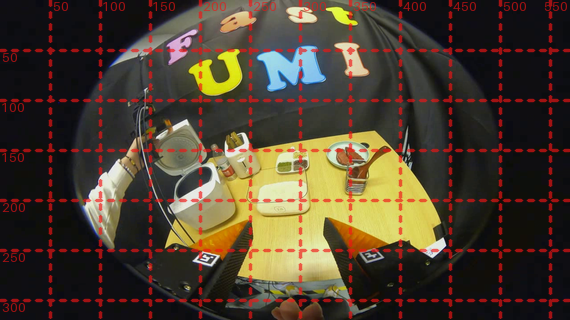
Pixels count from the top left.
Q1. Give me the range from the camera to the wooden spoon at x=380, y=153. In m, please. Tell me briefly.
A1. About 0.370 meters from the camera.

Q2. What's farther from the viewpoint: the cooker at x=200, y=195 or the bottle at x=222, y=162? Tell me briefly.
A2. That's the bottle.

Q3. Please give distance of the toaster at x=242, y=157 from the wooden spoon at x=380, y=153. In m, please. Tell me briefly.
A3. Close to 0.540 meters.

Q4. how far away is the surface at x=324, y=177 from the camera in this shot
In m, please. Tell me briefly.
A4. Around 0.570 meters.

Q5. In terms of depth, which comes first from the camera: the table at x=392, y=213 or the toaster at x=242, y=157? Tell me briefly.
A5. That would be the table.

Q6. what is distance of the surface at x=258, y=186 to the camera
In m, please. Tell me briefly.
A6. Looks like 0.570 meters.

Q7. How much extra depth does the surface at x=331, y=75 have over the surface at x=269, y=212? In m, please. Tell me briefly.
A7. by 0.192 meters

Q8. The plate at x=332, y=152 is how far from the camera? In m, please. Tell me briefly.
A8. 0.670 meters or so.

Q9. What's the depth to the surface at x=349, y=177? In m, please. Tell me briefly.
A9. Estimated at 0.447 meters.

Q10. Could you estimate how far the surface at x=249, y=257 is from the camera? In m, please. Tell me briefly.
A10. That's 0.358 meters.

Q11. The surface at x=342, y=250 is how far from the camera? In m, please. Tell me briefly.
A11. Estimated at 0.083 meters.

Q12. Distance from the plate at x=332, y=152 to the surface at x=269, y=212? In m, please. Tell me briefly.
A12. Looks like 0.432 meters.

